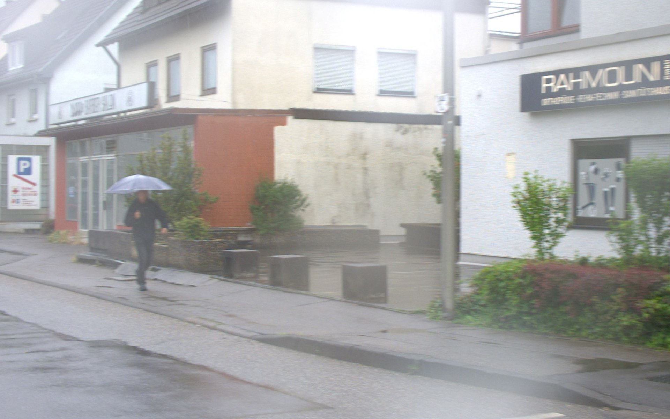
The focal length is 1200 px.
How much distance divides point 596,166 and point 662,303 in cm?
789

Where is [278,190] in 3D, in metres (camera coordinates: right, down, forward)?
(-1.23, -0.32, 26.92)

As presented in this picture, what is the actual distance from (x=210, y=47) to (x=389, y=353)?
75.2 feet

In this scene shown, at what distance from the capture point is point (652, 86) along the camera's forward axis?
1666cm

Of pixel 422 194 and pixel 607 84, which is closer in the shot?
pixel 607 84

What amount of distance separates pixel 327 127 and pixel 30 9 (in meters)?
38.0

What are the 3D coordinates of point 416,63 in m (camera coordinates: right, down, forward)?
(2.28, -3.84, 32.58)

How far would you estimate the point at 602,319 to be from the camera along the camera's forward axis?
11145 mm

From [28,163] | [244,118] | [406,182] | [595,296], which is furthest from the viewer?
[28,163]

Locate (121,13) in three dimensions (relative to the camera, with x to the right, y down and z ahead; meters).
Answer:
(-8.18, -7.36, 46.29)

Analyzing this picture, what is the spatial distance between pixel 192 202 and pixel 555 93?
822 cm

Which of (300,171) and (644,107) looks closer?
(644,107)

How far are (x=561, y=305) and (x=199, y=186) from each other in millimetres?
12931

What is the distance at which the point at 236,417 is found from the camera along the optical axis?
326 inches

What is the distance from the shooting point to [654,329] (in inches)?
416

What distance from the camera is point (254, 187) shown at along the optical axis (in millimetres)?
27203

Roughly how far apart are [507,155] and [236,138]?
866cm

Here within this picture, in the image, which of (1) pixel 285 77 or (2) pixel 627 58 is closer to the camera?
(2) pixel 627 58

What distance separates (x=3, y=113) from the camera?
52.9m

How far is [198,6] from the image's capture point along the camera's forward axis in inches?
1246

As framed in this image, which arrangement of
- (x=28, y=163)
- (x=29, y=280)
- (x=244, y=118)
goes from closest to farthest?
(x=29, y=280)
(x=244, y=118)
(x=28, y=163)

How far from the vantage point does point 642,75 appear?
16.8 meters

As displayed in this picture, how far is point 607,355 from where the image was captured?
10.3 meters
